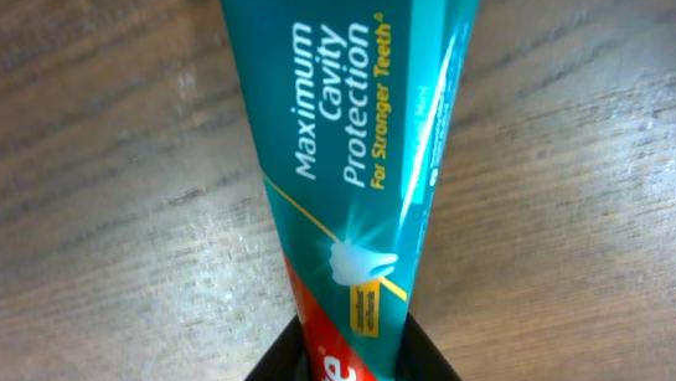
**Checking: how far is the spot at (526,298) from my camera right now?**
about 0.089 m

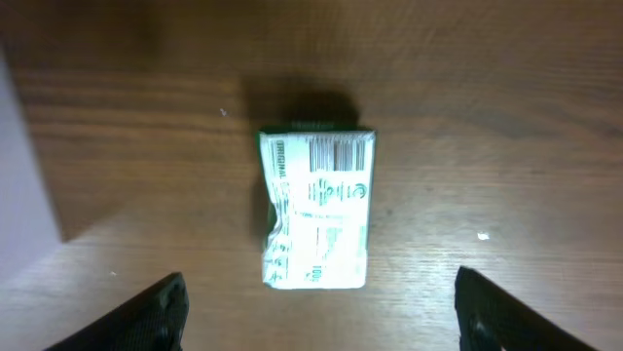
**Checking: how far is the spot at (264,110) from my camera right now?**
about 0.168 m

